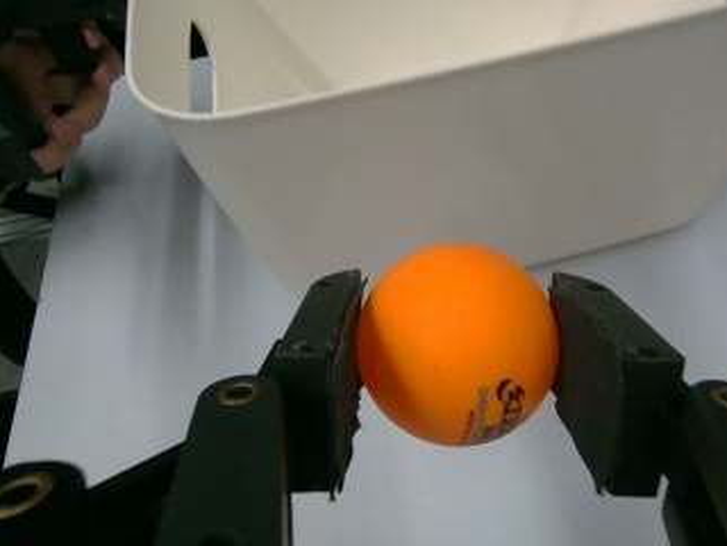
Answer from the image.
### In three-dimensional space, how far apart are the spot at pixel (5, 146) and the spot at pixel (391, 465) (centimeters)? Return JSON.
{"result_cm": 20.2}

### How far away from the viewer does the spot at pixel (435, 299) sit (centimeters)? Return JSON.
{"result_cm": 7.3}

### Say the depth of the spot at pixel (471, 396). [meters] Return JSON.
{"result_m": 0.069}

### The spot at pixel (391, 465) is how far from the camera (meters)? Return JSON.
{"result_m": 0.231}

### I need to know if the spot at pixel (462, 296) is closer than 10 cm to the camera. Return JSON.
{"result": true}

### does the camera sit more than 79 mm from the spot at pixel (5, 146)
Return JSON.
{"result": true}

